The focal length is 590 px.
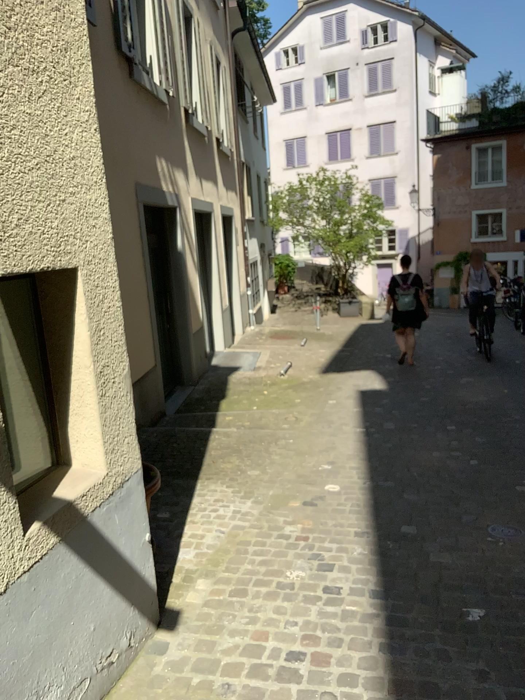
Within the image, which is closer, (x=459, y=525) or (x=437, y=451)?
(x=459, y=525)

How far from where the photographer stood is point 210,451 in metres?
4.97

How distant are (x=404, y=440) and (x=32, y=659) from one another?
377 centimetres

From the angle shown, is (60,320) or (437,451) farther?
(437,451)

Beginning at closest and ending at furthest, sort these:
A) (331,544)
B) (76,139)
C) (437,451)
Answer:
(76,139) < (331,544) < (437,451)

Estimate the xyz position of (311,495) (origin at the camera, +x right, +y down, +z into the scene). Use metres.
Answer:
(0.32, 0.97, 3.88)

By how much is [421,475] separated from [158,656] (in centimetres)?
239

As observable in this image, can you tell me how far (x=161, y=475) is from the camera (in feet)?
13.5

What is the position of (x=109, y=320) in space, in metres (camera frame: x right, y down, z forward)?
(-0.57, -0.10, 2.17)

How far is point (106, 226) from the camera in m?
2.12

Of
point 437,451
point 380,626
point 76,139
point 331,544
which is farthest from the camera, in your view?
point 437,451

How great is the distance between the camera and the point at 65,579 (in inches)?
73.6

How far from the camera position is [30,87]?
5.75 feet

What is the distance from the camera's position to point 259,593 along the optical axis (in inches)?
106

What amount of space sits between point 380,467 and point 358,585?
1.68 metres

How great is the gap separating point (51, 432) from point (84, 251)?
681mm

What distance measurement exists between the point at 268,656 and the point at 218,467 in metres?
2.32

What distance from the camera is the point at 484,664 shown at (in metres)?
2.15

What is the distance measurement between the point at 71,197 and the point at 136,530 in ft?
4.27

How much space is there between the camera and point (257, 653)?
226 cm

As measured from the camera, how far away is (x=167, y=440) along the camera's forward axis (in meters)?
4.94

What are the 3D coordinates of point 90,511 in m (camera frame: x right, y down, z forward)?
(-0.60, 0.56, 2.01)

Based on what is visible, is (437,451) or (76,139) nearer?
(76,139)
